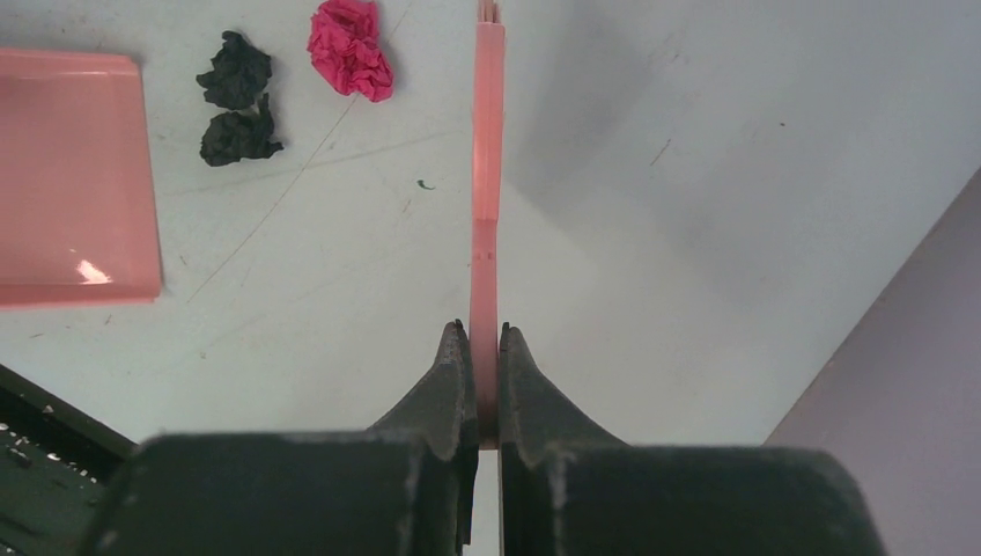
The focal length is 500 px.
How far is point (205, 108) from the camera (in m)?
0.306
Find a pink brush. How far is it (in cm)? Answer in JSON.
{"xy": [488, 124], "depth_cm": 17.9}
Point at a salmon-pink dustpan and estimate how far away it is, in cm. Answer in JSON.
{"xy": [80, 246], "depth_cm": 30.1}
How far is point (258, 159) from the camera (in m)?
0.313
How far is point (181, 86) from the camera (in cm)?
30.2
